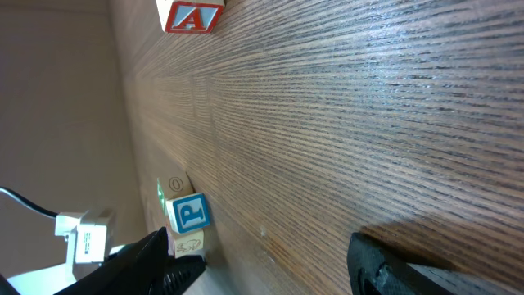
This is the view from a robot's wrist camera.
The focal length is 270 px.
How far do the arm's fingertips sit from the block at (192, 15)? A rough figure will do.
approx. 0.12 metres
